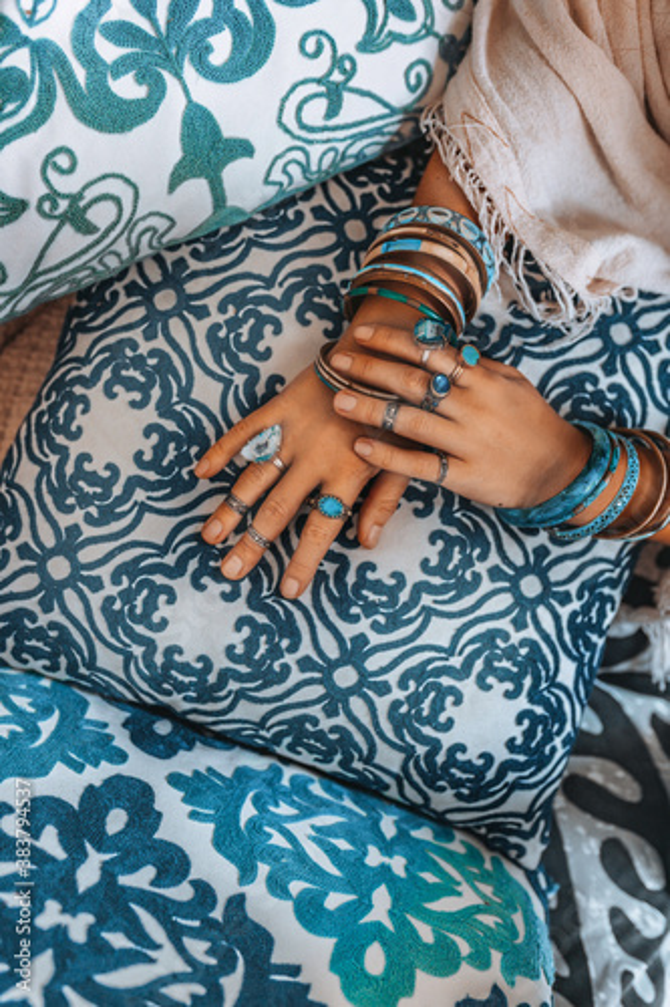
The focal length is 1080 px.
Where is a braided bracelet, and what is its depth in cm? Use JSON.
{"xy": [570, 492], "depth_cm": 51.8}
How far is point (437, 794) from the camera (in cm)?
54.3
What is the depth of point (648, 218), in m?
0.539
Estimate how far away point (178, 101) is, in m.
0.484
